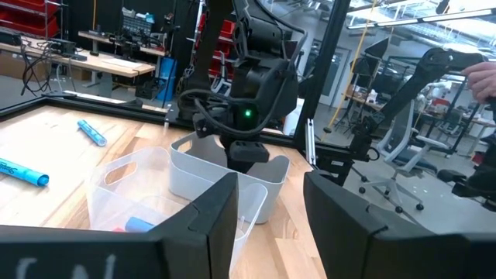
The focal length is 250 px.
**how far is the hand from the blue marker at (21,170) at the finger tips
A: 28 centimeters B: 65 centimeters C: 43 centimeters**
C

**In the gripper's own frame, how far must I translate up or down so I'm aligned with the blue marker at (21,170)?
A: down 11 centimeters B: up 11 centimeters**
A

